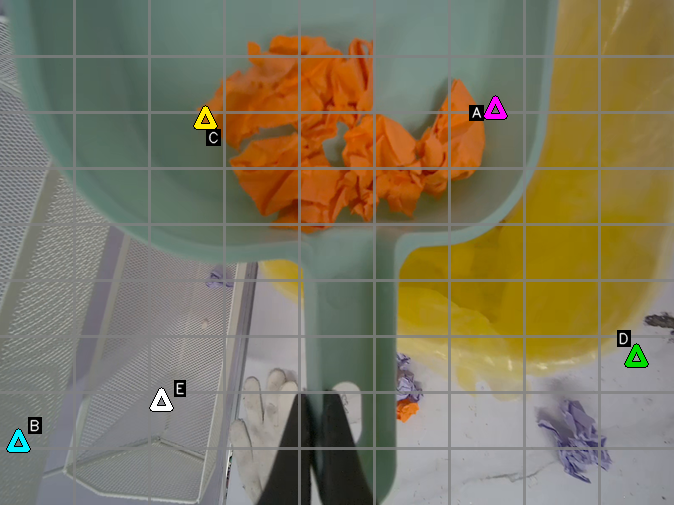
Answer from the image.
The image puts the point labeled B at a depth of 0.159 m.
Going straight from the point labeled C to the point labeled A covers 0.113 m.
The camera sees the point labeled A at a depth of 0.120 m.
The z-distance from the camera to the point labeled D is 0.315 m.
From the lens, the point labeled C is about 0.094 m away.
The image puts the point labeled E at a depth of 0.357 m.
